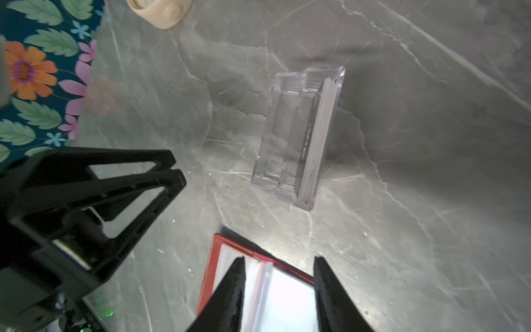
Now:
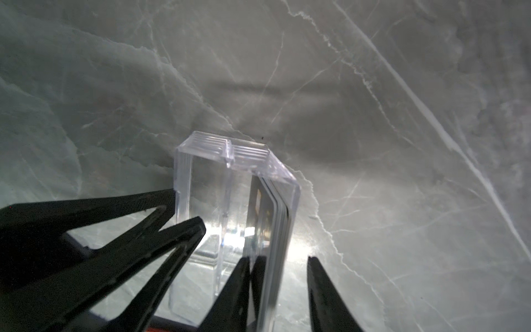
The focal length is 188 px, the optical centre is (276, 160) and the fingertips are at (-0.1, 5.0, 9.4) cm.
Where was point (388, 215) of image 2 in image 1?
[430, 147]
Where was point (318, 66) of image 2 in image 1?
[366, 40]
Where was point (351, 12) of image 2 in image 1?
[389, 4]
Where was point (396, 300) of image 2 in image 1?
[447, 239]
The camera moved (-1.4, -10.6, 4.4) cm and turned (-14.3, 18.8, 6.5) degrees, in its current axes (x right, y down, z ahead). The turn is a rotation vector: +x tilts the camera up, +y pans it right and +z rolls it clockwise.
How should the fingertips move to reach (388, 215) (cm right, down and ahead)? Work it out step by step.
Same point in image 1: (430, 147)
Lens distortion: small
With the camera's turn undone = (430, 147) rotated by (14.3, -18.8, -6.5) degrees = (347, 92)
Parallax in y = 92 - 215 = -123 px
Pixels from centre = 92 - 160 = -68 px
Depth = (focal length * move down - pixels from centre * move ahead) / parallax = (188 * (-10.6) - (-68) * 4.4) / (-123) = (-1992.8 - (-299.2)) / (-123) = -1693.6 / (-123) = 13.8 cm
Right of the camera ≈ 8.2 cm
Down from the camera ≈ 3.8 cm
From the fingertips = (right, down, depth) - fingertips = (8.2, 3.8, 13.8) - (-0.1, 5.0, 9.4) = (8.3, -1.2, 4.4) cm
Would the fingertips close on that exact spot? no
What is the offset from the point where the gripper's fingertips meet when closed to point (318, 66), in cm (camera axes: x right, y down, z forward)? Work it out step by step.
Same point in image 1: (366, 40)
Lens distortion: small
With the camera's turn undone = (366, 40) rotated by (14.3, -18.8, -6.5) degrees = (291, -31)
Parallax in y = -31 - 66 = -97 px
Pixels from centre = -31 - 160 = -191 px
Depth = (focal length * move down - pixels from centre * move ahead) / parallax = (188 * (-10.6) - (-191) * 4.4) / (-97) = (-1992.8 - (-840.4)) / (-97) = -1152.4 / (-97) = 11.9 cm
Right of the camera ≈ 2.6 cm
Down from the camera ≈ -5.6 cm
From the fingertips = (right, down, depth) - fingertips = (2.6, -5.6, 11.9) - (-0.1, 5.0, 9.4) = (2.7, -10.6, 2.5) cm
Would the fingertips close on that exact spot? no
